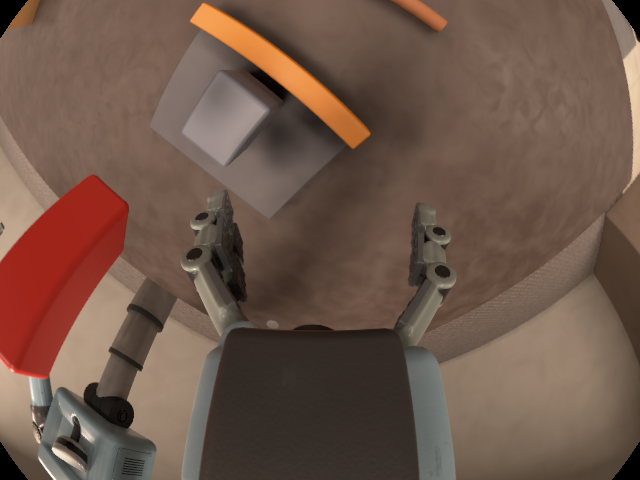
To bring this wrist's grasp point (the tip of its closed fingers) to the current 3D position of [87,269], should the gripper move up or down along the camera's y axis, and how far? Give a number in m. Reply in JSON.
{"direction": "down", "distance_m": 0.026}

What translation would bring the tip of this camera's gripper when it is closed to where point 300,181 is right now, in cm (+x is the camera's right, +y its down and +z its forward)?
(-2.1, -4.0, 7.1)

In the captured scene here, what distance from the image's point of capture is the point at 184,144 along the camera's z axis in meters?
0.192

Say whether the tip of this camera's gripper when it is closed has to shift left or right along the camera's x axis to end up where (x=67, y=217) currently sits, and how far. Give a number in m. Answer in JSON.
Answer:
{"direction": "left", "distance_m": 0.080}

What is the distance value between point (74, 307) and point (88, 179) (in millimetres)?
45

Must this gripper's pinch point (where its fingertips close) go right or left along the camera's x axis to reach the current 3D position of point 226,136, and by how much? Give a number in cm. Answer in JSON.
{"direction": "left", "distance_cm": 6.9}

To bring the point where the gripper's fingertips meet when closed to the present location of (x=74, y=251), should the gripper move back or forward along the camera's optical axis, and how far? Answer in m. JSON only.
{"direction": "back", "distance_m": 0.107}

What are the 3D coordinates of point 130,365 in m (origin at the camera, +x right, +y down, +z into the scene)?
(-0.539, 0.357, 0.418)

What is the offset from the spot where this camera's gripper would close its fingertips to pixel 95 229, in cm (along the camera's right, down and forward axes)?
(-7.2, 1.3, -9.9)

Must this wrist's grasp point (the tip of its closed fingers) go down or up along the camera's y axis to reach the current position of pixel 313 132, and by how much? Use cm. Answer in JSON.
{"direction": "up", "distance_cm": 7.8}

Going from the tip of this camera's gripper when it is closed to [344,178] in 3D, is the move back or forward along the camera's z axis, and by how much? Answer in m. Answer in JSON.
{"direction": "forward", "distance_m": 0.078}

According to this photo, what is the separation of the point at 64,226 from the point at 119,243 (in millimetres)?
30

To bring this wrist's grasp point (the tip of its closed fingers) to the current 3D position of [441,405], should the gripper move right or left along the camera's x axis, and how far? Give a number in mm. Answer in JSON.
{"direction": "right", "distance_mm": 27}

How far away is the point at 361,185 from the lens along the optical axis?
0.743 feet

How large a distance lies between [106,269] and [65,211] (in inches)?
1.31

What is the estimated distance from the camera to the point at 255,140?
0.624 feet

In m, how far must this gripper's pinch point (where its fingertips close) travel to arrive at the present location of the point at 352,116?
0.080

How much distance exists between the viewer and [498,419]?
1.403 metres

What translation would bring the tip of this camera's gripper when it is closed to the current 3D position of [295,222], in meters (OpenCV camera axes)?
(-0.031, -0.004, 0.117)

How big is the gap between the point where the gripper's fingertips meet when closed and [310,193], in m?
0.098
